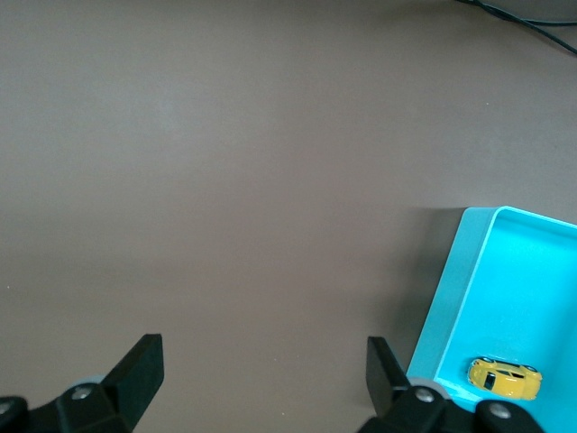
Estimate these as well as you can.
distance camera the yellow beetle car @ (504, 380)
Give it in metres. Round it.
0.52 metres.

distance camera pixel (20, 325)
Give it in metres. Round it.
0.57 metres.

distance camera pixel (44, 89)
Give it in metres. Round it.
0.52 metres.

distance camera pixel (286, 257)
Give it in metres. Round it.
0.54 metres.

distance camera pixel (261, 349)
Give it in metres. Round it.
0.56 metres.

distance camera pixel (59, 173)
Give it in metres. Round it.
0.54 metres.

